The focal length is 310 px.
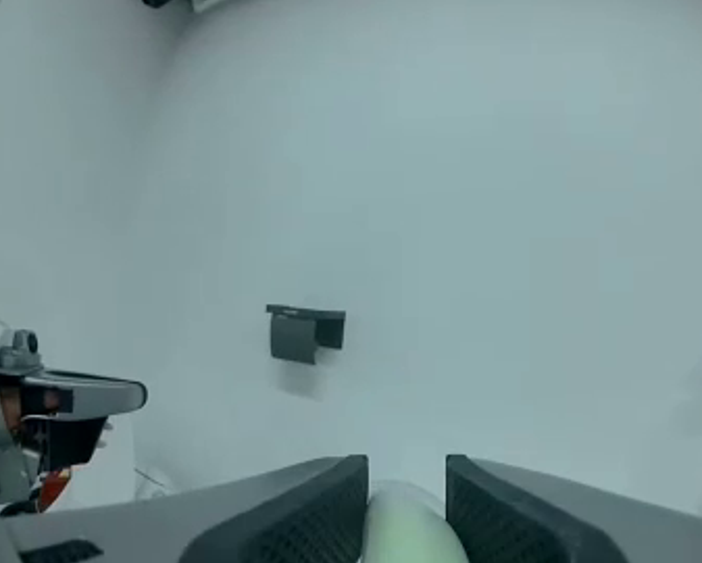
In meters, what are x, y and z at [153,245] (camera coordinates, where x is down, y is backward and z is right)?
(-0.152, -1.211, -0.804)

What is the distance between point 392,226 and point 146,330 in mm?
1038

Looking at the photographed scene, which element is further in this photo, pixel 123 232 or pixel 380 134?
pixel 123 232

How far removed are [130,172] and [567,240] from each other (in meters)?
1.792

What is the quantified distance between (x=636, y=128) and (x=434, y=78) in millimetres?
571

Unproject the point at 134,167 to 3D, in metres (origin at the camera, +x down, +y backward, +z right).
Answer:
(-0.547, -1.384, -1.055)

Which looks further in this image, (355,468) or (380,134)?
(380,134)

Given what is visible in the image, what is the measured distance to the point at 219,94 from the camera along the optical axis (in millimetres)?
1184

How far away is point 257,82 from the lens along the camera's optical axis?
110.2 cm

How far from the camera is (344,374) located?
2.620 feet

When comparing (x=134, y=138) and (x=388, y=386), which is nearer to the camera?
(x=388, y=386)

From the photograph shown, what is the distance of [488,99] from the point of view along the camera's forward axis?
73.5 cm

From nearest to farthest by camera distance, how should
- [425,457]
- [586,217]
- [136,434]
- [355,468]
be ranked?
[355,468], [586,217], [425,457], [136,434]

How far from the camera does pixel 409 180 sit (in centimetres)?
79.5

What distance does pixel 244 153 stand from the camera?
1.058 metres

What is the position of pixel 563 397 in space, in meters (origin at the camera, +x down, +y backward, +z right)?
(0.259, -0.575, 0.468)

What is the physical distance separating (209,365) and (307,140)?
2.554 feet

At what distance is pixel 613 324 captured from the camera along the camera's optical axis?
54.8cm

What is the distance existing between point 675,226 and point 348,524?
0.889 m

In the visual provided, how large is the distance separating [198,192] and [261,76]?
49.6 centimetres

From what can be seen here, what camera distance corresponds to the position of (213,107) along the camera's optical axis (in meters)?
1.186

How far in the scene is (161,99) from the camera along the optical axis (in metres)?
1.394

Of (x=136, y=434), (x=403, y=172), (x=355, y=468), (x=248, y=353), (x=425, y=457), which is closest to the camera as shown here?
(x=355, y=468)
